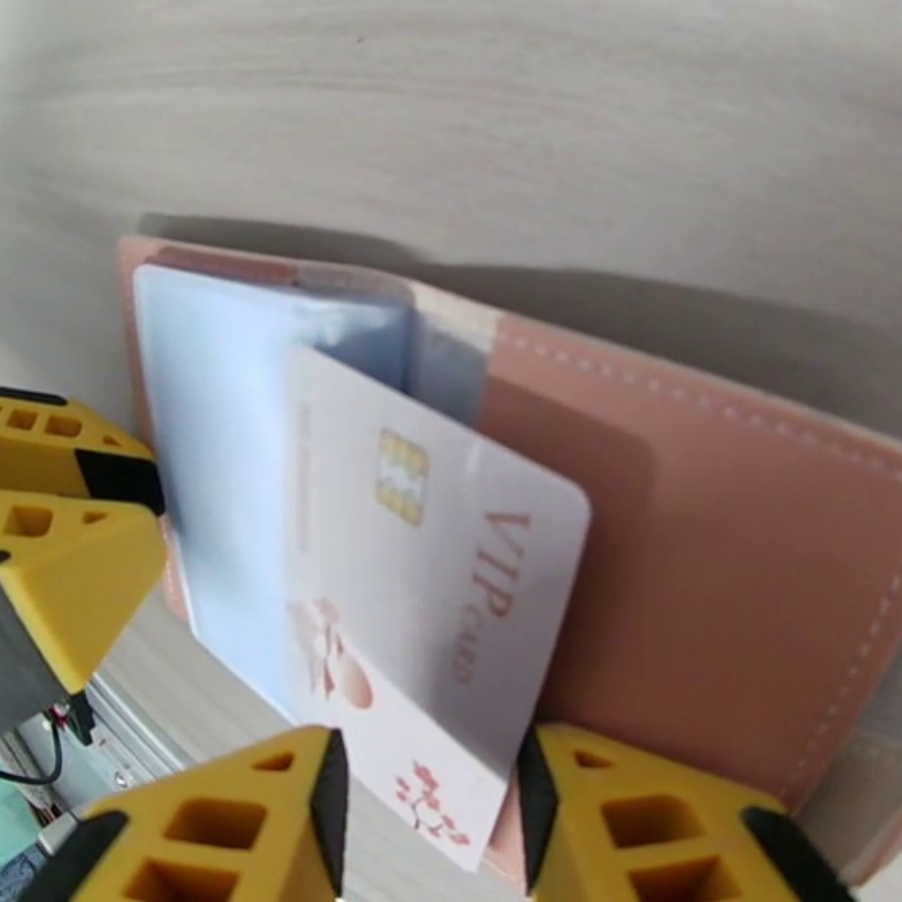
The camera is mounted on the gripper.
Q: After a pan to centre the open pink holder near (723, 566) that goes twice as far as needed, on which side of centre does the open pink holder near (723, 566) end up, right or left? Format: JSON
A: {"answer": "left"}
Q: Taking min over x of the image's centre point and the open pink holder near (723, 566), which would be picked, the object or the centre? Format: JSON
A: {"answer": "the centre"}
